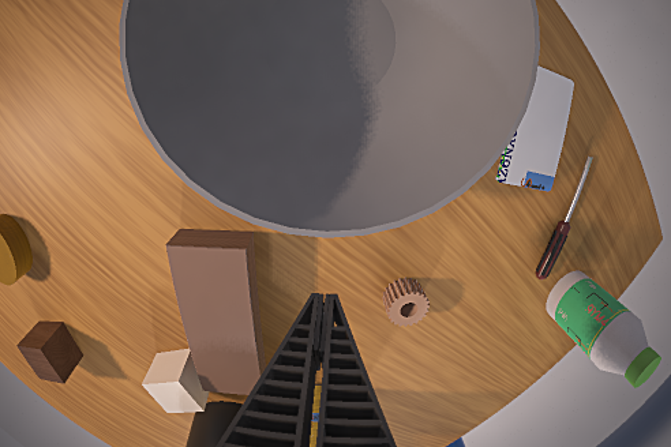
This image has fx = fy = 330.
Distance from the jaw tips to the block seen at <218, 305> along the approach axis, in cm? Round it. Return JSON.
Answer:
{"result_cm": 4}
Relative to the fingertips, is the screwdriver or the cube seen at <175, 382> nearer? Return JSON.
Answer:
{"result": "cube"}
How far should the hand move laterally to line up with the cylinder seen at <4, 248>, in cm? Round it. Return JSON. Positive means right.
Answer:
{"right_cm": -27}
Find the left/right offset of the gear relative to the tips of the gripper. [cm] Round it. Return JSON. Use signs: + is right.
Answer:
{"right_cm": 4}
